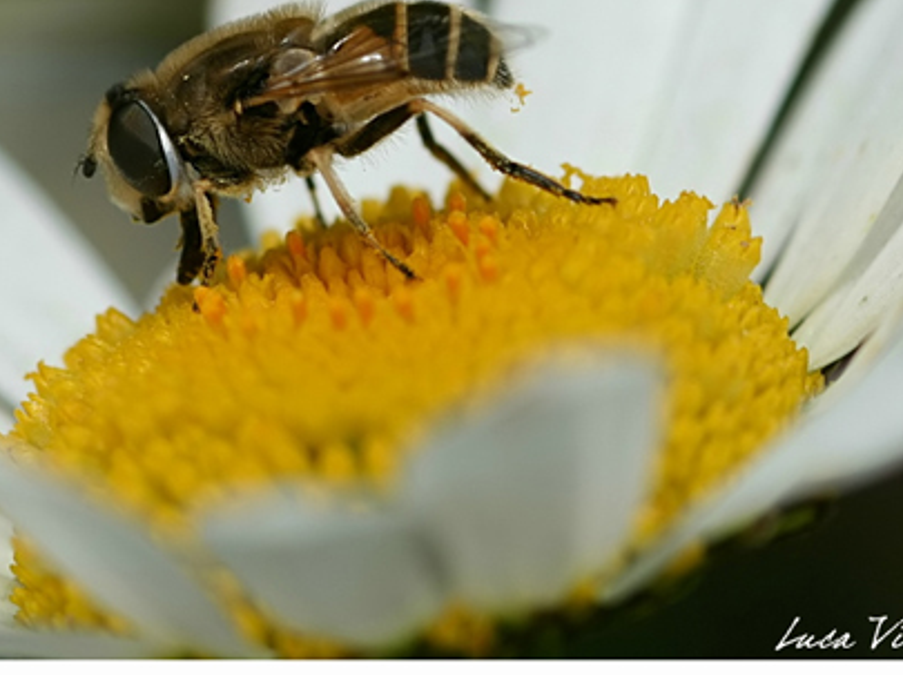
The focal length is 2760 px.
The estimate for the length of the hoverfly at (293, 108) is 0.01 m.
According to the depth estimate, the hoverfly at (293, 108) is 0.07 m from the camera.
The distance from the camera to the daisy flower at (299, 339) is 0.06 m.
